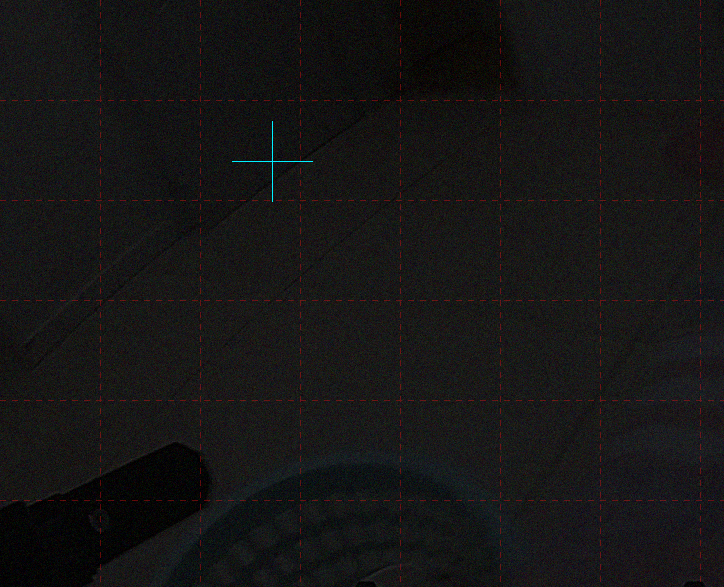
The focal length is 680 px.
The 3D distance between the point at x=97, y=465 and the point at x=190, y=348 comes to 1 foot.
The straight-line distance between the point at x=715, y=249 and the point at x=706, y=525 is 3 feet.
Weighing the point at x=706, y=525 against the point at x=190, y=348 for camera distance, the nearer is the point at x=706, y=525.
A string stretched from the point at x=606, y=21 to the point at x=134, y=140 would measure 4 feet.
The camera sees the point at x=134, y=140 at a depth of 6 feet.
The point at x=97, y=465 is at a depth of 4 feet.
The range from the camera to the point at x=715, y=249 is 3 feet.
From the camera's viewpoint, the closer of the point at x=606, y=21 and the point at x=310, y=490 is the point at x=310, y=490.
